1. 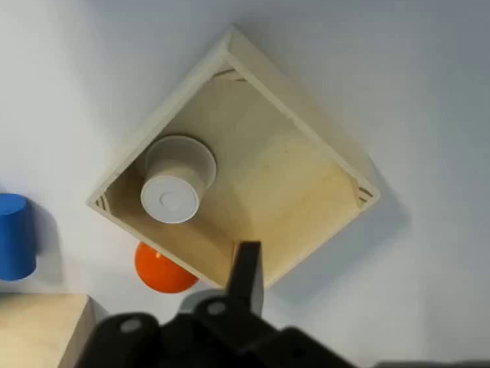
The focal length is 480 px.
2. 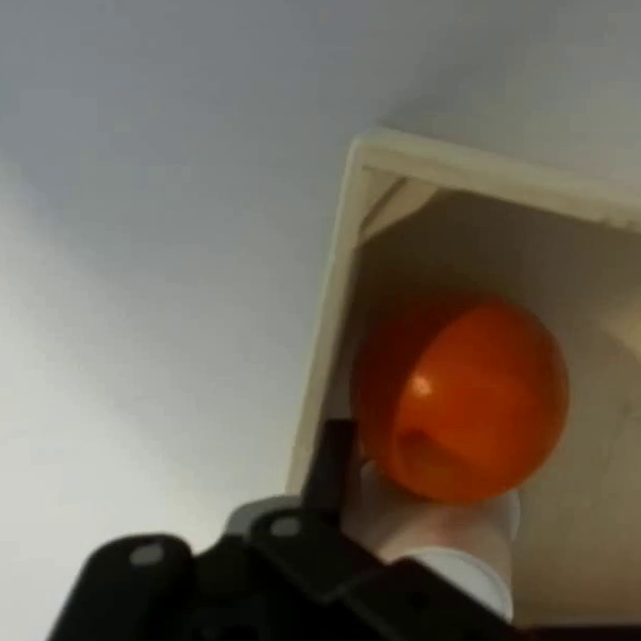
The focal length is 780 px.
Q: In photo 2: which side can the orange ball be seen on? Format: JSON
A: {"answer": "right"}
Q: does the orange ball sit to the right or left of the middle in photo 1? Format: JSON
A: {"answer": "left"}
